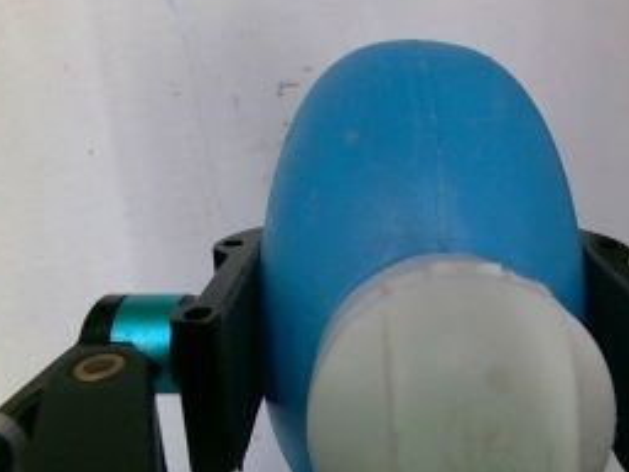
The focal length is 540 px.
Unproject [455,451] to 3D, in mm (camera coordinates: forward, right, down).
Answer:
(53, 15, 22)

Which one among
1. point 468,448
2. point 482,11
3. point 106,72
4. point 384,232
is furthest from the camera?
point 106,72

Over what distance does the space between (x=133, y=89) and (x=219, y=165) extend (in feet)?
0.245

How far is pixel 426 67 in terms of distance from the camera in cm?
9.7

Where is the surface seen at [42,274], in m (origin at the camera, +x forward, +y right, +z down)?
(0.392, -0.188, 0.027)

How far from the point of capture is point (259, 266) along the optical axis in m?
0.101

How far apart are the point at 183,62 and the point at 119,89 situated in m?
0.047

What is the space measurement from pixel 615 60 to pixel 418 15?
13.4cm

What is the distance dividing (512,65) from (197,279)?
25.8 centimetres

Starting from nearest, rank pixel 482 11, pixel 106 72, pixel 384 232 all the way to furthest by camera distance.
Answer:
1. pixel 384 232
2. pixel 482 11
3. pixel 106 72

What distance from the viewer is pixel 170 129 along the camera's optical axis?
372 mm

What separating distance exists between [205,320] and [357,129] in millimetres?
40

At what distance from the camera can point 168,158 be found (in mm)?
374

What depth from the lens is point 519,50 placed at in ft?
1.129

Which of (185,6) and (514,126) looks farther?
(185,6)

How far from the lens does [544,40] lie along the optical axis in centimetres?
34.2

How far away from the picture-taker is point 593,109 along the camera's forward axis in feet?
1.126

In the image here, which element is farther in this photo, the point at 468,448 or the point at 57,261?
the point at 57,261

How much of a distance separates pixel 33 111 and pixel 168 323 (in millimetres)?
349

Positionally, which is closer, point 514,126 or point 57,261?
point 514,126

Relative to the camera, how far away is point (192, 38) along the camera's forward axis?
36.4 centimetres

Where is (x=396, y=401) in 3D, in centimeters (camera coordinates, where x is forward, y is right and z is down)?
(5.6, 0.9, 1.8)

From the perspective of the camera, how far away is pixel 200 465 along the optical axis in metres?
0.085
